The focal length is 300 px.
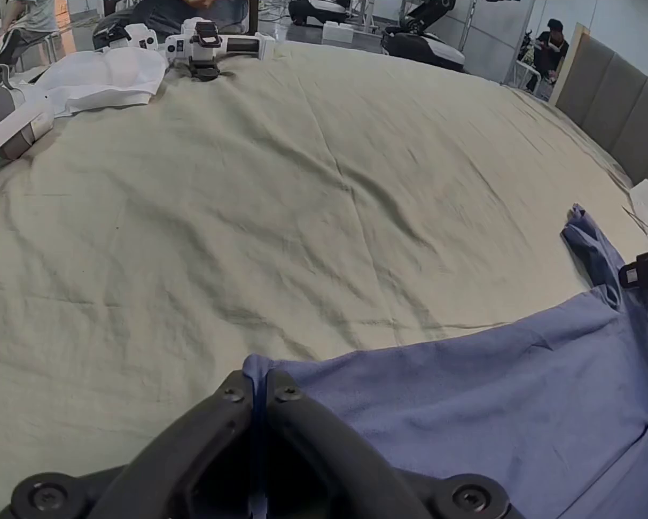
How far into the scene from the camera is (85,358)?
0.501 ft

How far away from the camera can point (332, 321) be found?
213mm

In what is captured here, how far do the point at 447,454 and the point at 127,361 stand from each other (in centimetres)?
21.0

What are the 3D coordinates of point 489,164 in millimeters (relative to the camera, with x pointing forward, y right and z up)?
(419, 262, 138)

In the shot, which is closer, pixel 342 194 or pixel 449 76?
pixel 342 194

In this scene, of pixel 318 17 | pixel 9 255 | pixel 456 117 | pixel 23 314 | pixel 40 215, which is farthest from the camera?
pixel 318 17

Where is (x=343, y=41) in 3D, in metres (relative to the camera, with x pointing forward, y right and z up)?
(2.655, 0.313, 2.258)

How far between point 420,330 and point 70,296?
0.270 meters

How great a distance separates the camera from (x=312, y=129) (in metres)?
0.375

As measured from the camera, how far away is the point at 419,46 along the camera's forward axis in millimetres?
1960

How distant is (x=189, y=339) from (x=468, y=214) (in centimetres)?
31.0

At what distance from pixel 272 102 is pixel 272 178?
0.194 m

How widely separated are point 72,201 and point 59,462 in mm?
243

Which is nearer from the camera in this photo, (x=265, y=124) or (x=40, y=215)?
(x=40, y=215)

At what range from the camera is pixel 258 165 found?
0.304 metres

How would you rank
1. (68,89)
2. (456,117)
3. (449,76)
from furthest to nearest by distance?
(449,76), (456,117), (68,89)

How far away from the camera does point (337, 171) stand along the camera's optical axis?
12.66 inches

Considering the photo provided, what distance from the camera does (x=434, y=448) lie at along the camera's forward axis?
0.511ft

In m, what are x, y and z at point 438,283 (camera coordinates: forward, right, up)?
(0.255, 0.100, -0.021)

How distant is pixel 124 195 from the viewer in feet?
0.799

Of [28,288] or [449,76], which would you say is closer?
[28,288]

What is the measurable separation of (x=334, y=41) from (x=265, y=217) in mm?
3239

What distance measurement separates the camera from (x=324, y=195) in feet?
0.959
